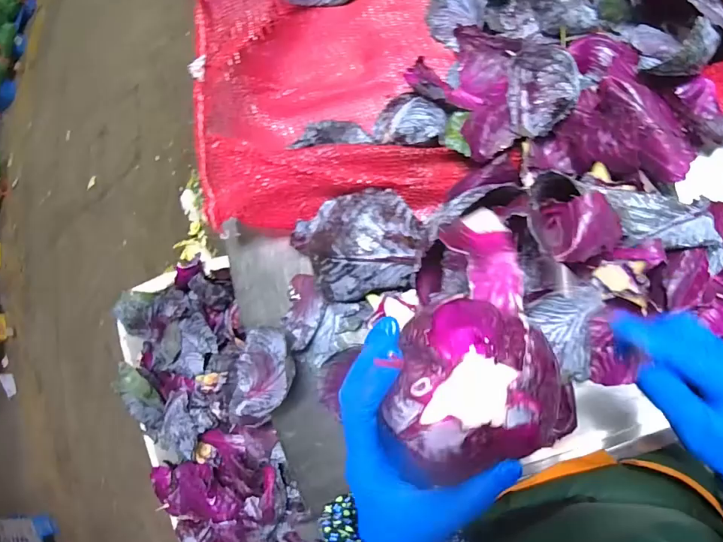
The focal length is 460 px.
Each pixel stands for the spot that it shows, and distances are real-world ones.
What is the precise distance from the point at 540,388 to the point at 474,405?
0.036 m

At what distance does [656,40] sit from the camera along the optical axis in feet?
1.307

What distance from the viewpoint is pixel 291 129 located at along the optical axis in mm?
573

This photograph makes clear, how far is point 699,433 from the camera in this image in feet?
0.617

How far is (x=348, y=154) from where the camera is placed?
474 millimetres

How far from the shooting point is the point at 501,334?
0.722ft

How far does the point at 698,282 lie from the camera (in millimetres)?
377

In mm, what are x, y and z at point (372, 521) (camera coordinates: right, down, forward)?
(1, 147, 244)

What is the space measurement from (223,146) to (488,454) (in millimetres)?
407

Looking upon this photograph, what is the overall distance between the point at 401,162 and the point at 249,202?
6.70 inches

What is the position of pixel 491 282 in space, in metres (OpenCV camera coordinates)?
(0.082, 0.007, 0.285)

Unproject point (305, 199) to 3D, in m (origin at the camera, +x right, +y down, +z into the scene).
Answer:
(-0.062, -0.077, 0.496)

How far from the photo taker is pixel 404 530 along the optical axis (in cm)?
23.6

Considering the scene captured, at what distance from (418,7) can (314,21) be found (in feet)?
0.480

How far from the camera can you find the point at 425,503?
0.229 m

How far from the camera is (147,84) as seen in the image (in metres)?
1.806
